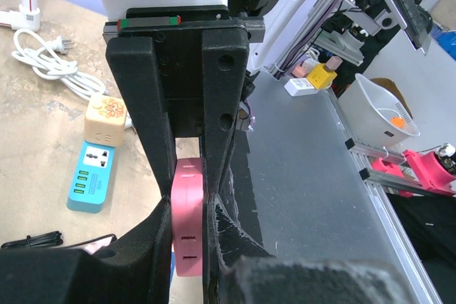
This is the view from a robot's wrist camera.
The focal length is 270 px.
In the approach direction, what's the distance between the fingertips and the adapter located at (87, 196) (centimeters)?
Approx. 12.9 cm.
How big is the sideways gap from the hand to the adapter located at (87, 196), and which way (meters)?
Left 0.161 m.
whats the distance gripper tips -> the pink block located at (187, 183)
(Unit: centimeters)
Approx. 1.2 cm.
